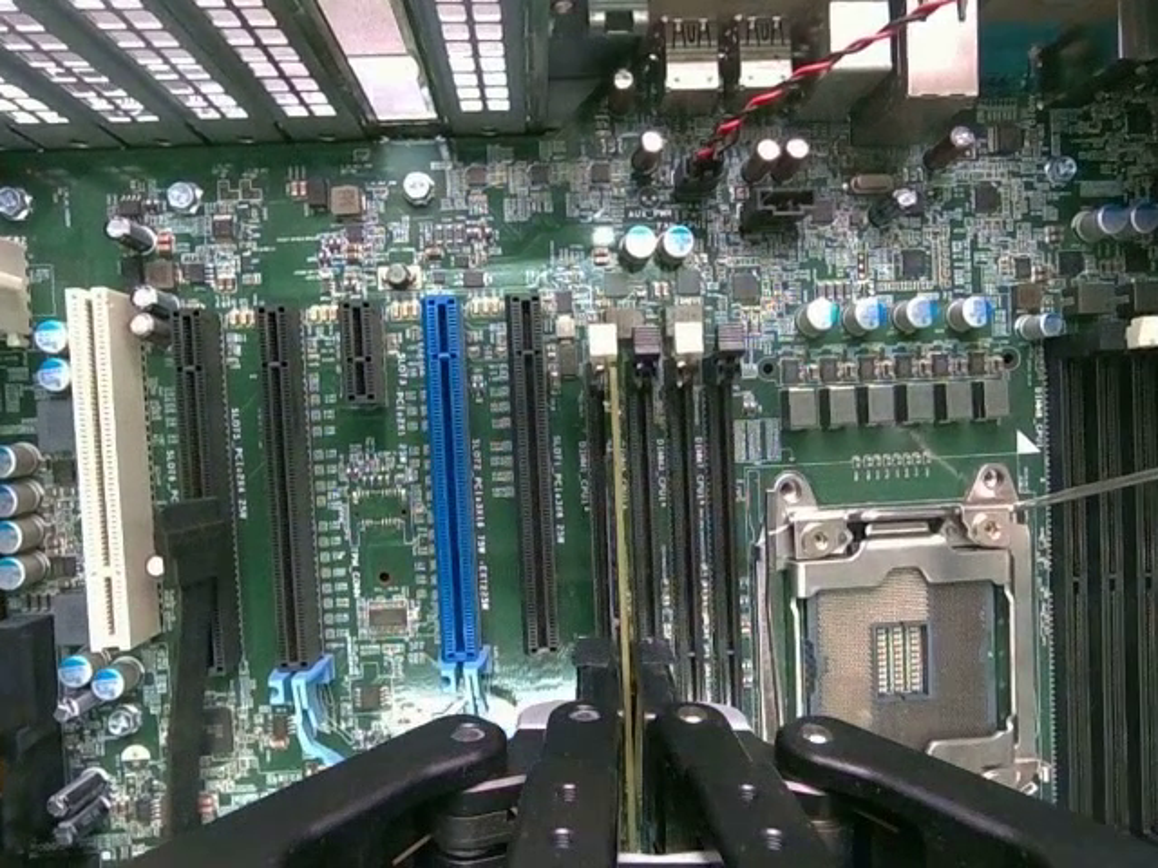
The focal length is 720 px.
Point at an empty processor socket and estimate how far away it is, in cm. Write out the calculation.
Position in the image: (905, 633)
Opposite edges: (792, 632), (1034, 623)
Size in pixels = sqrt((1034 - 792)**2 + (632 - 623)**2) = 242 px
Real size ~ 6.8 cm
Depth = focal length * real size / size in pixels = 720 * 6.8 / 242 = 20.2 cm
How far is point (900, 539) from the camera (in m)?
0.186
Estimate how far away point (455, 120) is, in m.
0.175
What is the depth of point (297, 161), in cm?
18.1
